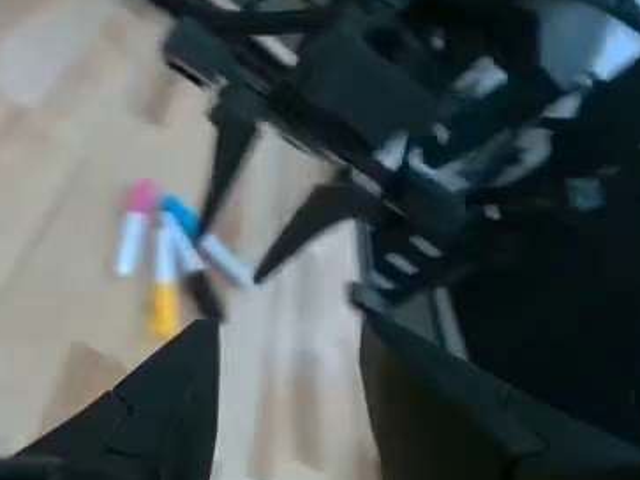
pixel 217,43 observed depth (m) = 0.280
pixel 580,216 to pixel 124,318 straight line (m) = 0.655
depth at pixel 556,355 (m) = 2.340
pixel 237,383 camera depth (m) = 0.351
nearer to lens (pixel 580,216 / pixel 515,37) = pixel 515,37
greater camera distance (pixel 478,20, pixel 124,318) = pixel 124,318
measured distance pixel 515,37 to pixel 478,20 (m) = 0.019
